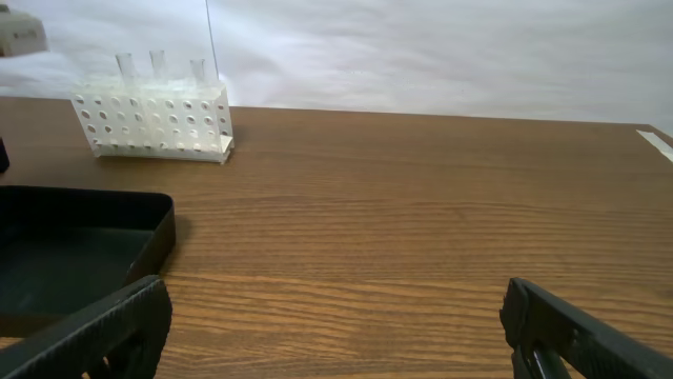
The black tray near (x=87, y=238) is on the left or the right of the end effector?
left
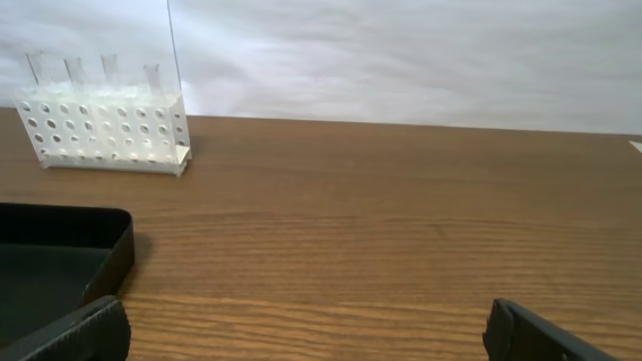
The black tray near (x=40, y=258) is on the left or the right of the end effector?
left
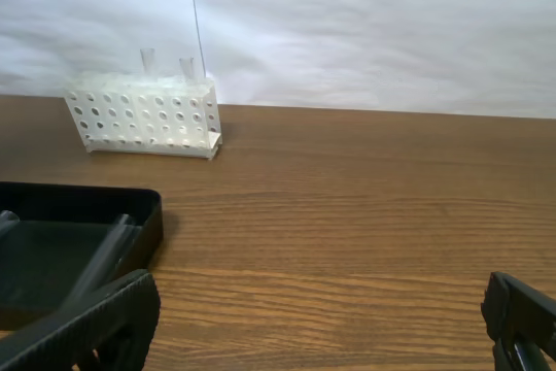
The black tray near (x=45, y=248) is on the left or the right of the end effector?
left
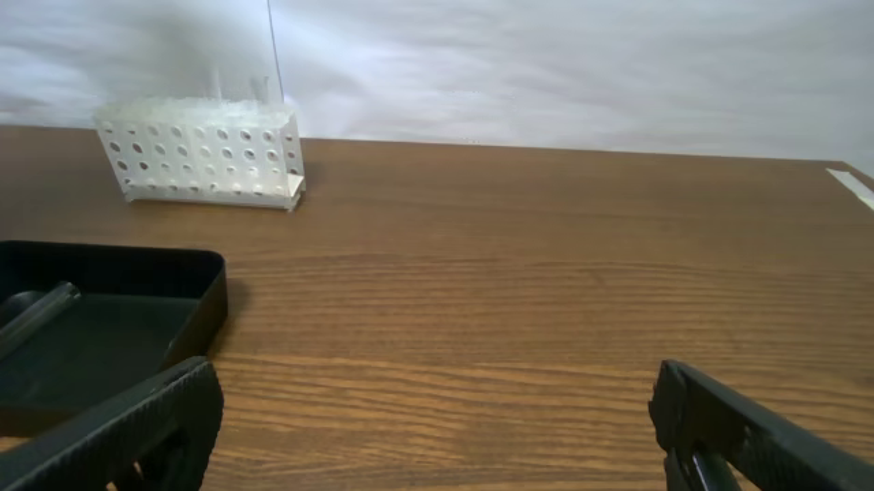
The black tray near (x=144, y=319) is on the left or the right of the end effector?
left
